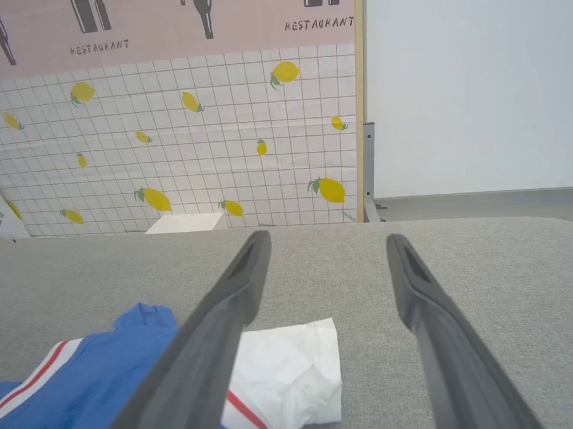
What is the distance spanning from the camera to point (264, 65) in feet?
2.356

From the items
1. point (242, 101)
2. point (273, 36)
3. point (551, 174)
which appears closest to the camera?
point (273, 36)

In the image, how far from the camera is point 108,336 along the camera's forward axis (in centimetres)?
24.3

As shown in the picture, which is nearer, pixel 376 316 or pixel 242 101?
pixel 376 316

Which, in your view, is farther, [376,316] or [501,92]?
[501,92]

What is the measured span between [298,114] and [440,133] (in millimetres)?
472

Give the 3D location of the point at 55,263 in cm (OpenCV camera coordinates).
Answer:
(-31.5, 6.7, 42.5)

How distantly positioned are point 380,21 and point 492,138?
50.1 cm

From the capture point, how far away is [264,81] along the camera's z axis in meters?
0.737

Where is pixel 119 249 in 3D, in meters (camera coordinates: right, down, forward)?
(-0.236, 0.050, 0.437)

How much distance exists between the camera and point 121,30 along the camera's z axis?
727 mm

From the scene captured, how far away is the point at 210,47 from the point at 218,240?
0.534m

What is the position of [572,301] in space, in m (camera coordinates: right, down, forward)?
(0.272, 0.083, 0.246)

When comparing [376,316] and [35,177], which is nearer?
[376,316]

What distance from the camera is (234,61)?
2.379 feet

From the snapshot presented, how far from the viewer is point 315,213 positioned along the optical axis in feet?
2.947

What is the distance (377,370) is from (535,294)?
183 millimetres

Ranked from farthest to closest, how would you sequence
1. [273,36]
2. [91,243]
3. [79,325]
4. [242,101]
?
[242,101], [273,36], [91,243], [79,325]

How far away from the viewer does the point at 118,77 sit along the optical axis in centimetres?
78.5

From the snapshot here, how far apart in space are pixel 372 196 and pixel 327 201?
219mm

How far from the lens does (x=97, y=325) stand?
0.990ft

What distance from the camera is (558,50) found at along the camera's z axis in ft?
2.376

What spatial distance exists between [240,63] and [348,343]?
2.293 ft
